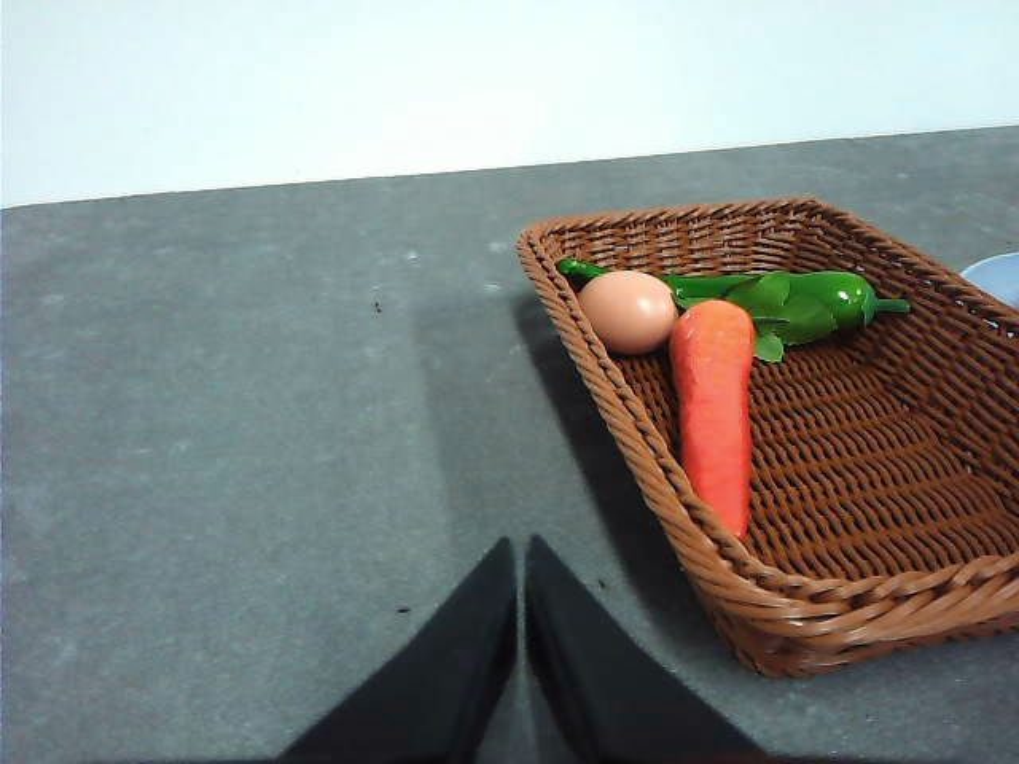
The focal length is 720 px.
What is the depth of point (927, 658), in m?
0.247
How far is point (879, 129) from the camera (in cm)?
81.7
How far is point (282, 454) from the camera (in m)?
0.345
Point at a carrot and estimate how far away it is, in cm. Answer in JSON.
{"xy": [717, 406], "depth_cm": 29.9}
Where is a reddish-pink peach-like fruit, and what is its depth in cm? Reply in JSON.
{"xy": [629, 311], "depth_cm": 36.6}
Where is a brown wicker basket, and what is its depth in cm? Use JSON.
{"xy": [892, 527], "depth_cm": 28.1}
